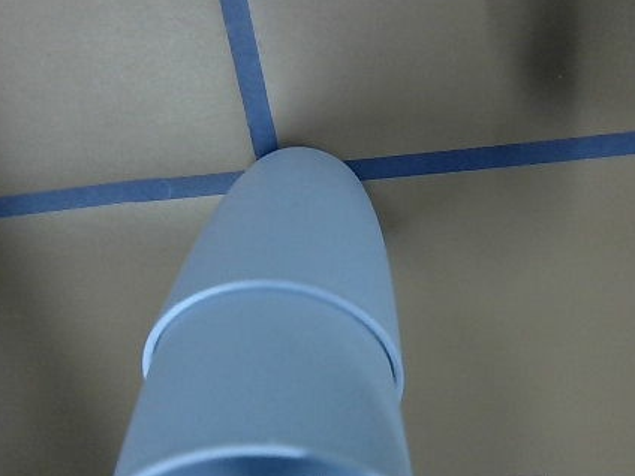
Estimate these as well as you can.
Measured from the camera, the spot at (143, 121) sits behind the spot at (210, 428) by 0.138 metres.
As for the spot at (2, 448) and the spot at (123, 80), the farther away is the spot at (2, 448).
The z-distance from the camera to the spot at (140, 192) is 0.299 metres.
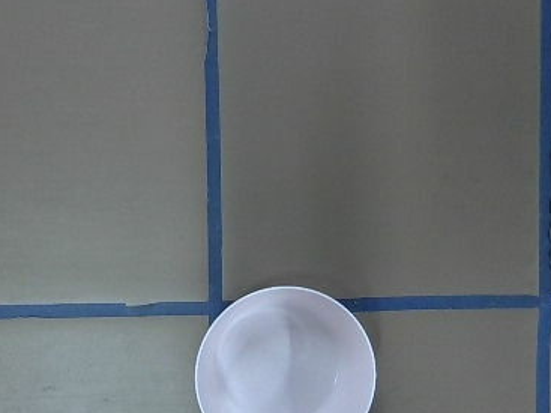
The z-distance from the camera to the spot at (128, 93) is 0.492 metres.
